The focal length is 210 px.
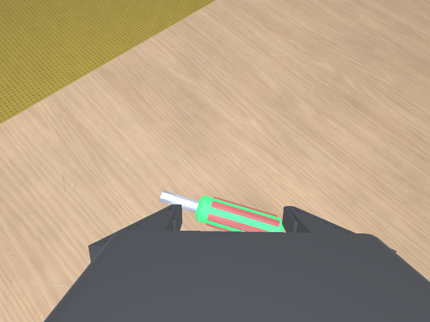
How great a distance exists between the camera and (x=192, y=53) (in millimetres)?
255

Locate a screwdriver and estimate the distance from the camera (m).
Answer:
[225,214], 0.162 m

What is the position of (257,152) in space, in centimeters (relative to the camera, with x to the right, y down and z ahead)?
(4.1, -0.8, 20.9)

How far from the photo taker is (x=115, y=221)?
17.6 centimetres

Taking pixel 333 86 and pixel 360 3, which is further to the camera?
pixel 360 3

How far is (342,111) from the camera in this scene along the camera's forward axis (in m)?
0.236

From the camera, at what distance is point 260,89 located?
240 millimetres

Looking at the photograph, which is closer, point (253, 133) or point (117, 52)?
point (253, 133)

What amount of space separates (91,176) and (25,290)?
91 millimetres

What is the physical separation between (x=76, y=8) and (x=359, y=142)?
1.982 meters

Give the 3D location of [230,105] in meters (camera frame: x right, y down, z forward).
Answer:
(0.016, -0.060, 0.229)

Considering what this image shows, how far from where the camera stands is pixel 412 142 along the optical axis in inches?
8.87

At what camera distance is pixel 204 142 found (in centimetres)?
20.9

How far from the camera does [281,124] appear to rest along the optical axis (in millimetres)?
224

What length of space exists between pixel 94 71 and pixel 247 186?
0.673 ft

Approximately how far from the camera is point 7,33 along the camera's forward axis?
4.451ft

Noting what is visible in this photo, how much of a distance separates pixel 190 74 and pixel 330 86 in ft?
0.530

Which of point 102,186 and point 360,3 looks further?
point 360,3
